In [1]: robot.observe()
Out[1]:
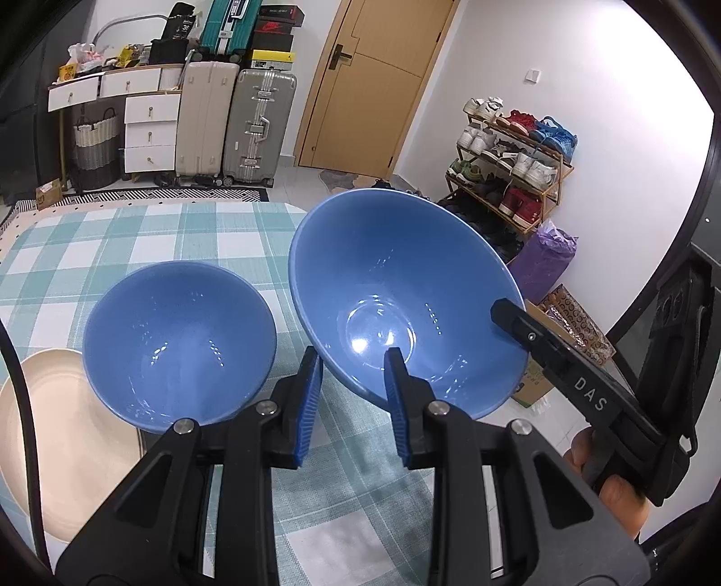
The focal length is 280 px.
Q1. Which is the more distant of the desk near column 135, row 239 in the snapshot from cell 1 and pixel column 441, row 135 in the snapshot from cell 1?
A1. Pixel column 441, row 135 in the snapshot from cell 1 sits farther back.

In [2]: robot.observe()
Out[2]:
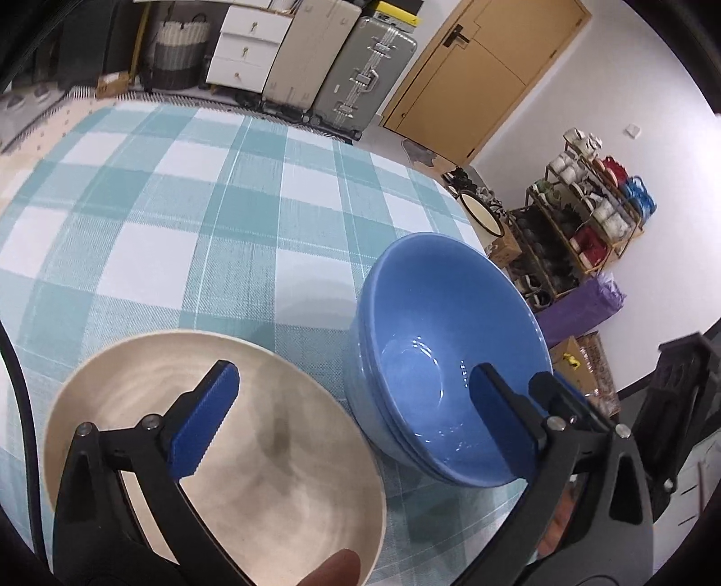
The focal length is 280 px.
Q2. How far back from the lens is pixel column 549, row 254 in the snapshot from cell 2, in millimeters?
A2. The camera is 1614 millimetres from pixel column 549, row 254 in the snapshot from cell 2.

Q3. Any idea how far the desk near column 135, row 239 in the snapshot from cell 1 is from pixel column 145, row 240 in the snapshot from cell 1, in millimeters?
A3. That's roughly 26 millimetres.

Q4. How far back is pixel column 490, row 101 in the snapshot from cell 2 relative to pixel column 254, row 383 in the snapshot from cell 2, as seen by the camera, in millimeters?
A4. 1836 millimetres farther.

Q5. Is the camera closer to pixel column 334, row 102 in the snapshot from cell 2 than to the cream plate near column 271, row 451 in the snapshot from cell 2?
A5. no

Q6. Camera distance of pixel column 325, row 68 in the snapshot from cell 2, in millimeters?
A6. Estimated at 1371 millimetres.

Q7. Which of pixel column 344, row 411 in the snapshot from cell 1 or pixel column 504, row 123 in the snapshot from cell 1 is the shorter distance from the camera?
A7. pixel column 344, row 411 in the snapshot from cell 1

